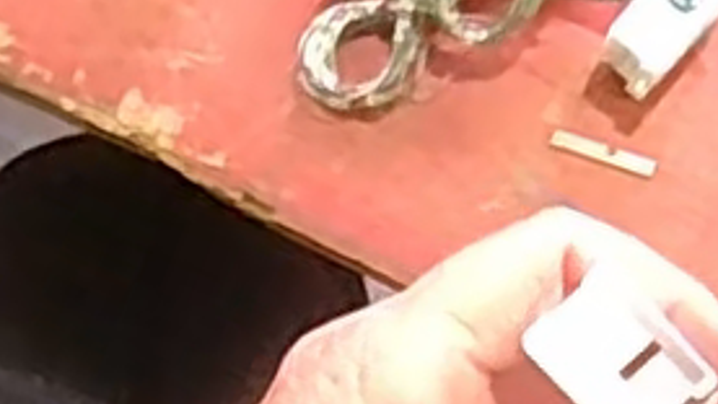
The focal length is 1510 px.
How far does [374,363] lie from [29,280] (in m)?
0.231

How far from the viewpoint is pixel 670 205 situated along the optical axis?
307mm

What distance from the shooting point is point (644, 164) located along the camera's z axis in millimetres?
310

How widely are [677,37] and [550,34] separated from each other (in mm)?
31

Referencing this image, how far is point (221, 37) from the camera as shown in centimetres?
32.4

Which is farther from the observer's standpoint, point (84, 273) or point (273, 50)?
point (84, 273)

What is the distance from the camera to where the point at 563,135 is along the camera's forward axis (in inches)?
12.30

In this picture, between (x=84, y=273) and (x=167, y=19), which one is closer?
(x=167, y=19)

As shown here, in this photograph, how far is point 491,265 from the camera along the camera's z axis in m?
0.231

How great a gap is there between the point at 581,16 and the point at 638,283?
0.101 metres

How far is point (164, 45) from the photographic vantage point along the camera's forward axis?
0.325 m

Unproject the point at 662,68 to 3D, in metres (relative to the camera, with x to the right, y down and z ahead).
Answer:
(0.060, -0.026, 0.298)

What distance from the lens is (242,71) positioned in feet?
1.056

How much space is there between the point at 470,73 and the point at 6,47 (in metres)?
0.098

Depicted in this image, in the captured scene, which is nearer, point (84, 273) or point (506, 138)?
point (506, 138)

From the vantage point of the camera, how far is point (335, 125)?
31.7 centimetres

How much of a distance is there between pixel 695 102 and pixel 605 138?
21 millimetres

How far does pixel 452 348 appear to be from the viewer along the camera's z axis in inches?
8.95

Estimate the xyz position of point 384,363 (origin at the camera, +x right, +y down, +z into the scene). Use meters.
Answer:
(0.004, 0.024, 0.225)

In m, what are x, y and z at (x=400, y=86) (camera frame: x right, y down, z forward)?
(0.009, -0.024, 0.315)

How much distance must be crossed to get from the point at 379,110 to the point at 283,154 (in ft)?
0.072
